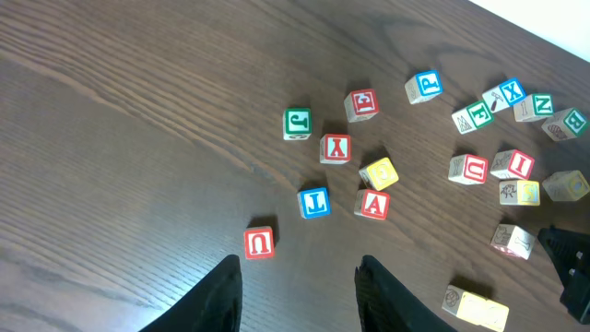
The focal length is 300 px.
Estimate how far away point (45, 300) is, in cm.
31.8
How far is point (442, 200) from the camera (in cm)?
38.3
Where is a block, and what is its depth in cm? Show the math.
Pixel: (372, 203)
Edges: (369, 218), (375, 191)
Apparent size = sqrt((375 - 369)^2 + (218 - 191)^2) = 28 px
Real size: about 3.1 cm
Distance = focal length * real size / apparent size = 300 * 3.1 / 28 = 33.2 cm
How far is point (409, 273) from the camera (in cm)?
36.7
